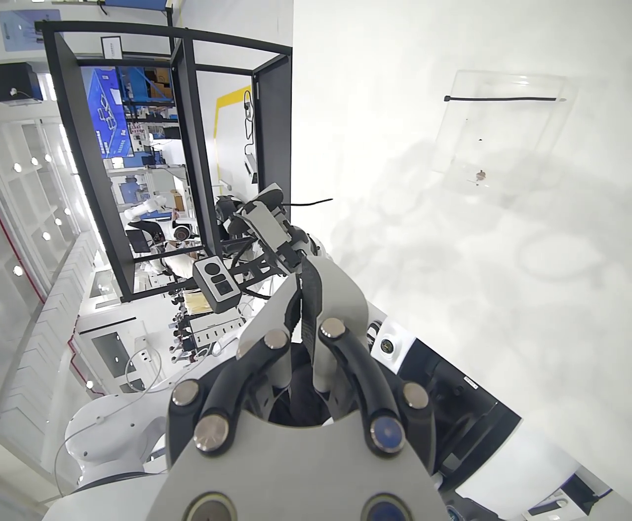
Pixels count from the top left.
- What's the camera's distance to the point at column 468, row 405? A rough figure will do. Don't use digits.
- Sixty-four centimetres.
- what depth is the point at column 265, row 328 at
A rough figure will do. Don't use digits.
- Nine centimetres.
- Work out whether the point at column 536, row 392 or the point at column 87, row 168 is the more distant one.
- The point at column 87, row 168.
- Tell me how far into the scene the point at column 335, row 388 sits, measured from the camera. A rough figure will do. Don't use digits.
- Eight centimetres.
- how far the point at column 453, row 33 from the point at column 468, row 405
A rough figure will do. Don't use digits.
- Eighty-one centimetres.
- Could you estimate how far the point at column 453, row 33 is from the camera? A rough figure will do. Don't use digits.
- Twenty-three centimetres.
